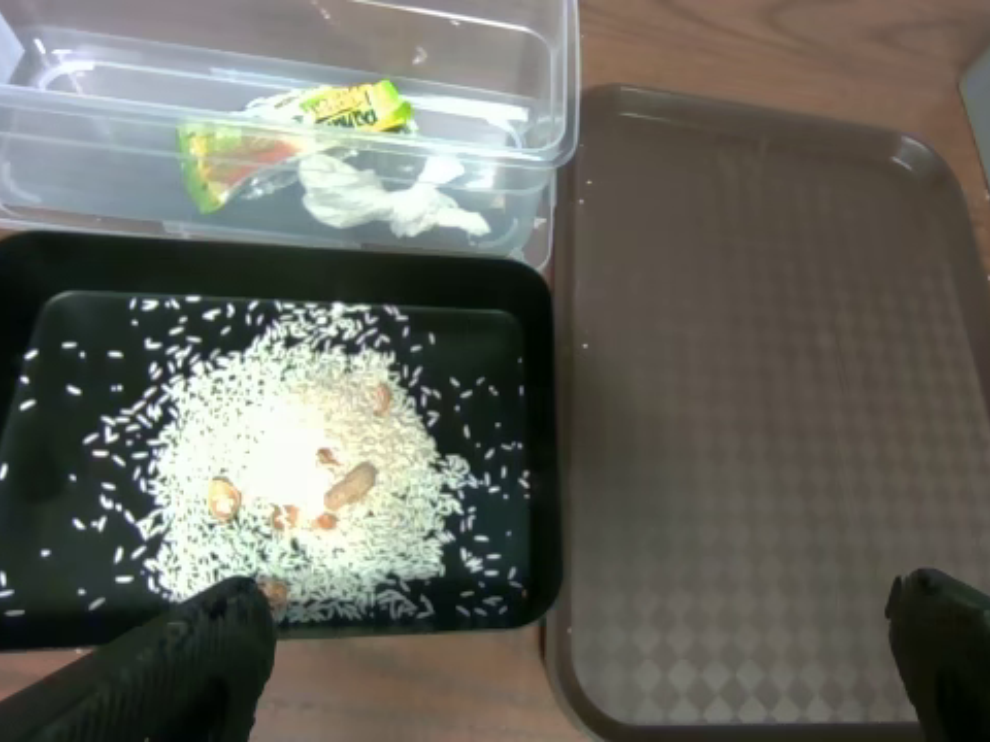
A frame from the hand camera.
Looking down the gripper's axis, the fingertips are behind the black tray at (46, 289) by 10 in.
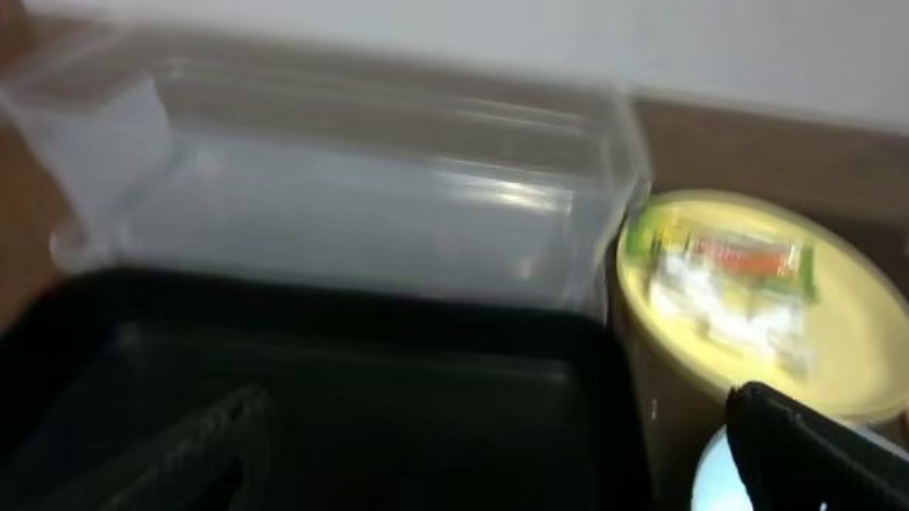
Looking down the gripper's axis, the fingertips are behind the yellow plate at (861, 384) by 6 in.
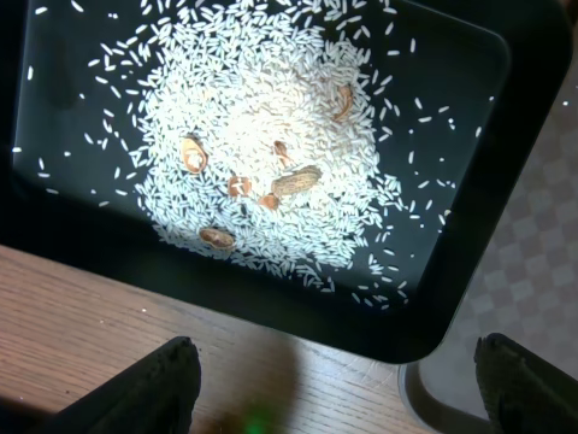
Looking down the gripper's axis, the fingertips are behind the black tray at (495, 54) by 6 in.
